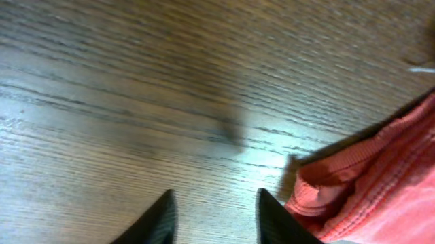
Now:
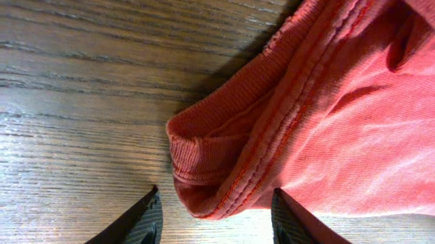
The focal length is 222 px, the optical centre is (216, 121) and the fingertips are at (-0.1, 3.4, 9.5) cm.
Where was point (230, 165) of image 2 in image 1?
[336, 205]
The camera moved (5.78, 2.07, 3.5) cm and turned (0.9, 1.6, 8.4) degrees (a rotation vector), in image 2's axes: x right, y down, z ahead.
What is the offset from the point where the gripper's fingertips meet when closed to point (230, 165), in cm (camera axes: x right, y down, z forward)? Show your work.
Same point in image 1: (336, 205)
Lens distortion: small
Corrected for the turn = (336, 205) rotated by (-0.9, -1.6, -8.4) degrees = (340, 190)
Shift in x = 340 − 230 = 110 px
Pixels from centre = 340 − 216 = 124 px
Depth = (focal length × move right − pixels from centre × move ahead) / shift = (222 × 5.78 − 124 × 3.5) / 110 = (1283.16 − 434) / 110 = 849.16 / 110 = 7.7 cm
Right of the camera = (x − centre x) × depth / focal length = (230 − 216) × 7.7 / 222 = 0.5 cm
Down from the camera = (y − centre y) × depth / focal length = (165 − 121) × 7.7 / 222 = 1.5 cm
Offset = (right, down, depth) − fingertips = (0.5, 1.5, 7.7) − (-0.1, 3.4, 9.5) = (0.6, -1.9, -1.8) cm
Is that point where the fingertips would close? no
